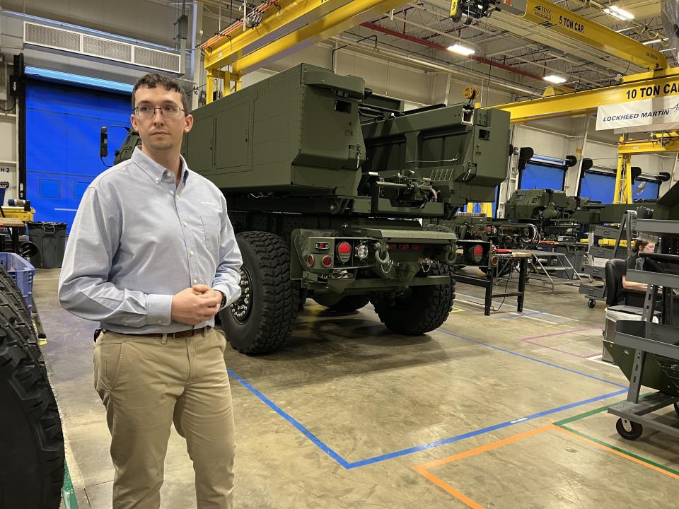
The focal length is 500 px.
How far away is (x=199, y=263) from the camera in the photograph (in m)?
1.71

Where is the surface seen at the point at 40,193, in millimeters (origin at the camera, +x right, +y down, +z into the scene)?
(-6772, -1386, 11281)

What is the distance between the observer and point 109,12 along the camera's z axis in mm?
11422

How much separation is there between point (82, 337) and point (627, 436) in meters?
4.95

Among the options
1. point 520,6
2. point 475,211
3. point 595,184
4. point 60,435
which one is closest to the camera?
point 60,435

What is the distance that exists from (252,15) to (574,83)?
14.4 meters

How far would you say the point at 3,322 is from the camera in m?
1.44

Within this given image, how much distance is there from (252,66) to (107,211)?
8602 mm

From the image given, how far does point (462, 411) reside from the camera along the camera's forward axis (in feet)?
12.3

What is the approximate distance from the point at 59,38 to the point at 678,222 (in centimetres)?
1088

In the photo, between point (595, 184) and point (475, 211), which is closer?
point (475, 211)

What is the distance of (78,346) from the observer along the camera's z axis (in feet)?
15.8

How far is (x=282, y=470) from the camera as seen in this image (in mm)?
2742

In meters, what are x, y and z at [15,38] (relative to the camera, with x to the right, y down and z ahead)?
(-6.27, -4.19, 9.65)

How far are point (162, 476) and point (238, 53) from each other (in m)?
8.47

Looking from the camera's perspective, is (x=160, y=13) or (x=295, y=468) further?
(x=160, y=13)

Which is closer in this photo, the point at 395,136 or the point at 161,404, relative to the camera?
the point at 161,404

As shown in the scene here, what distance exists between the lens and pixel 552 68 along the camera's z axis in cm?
1836

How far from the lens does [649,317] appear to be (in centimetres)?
364

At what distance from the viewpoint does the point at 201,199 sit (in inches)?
70.7

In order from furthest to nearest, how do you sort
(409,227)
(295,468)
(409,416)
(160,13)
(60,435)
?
(160,13), (409,227), (409,416), (295,468), (60,435)

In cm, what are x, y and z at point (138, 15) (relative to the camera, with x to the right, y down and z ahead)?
(-475, -565, 1175)

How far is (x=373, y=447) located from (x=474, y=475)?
608 mm
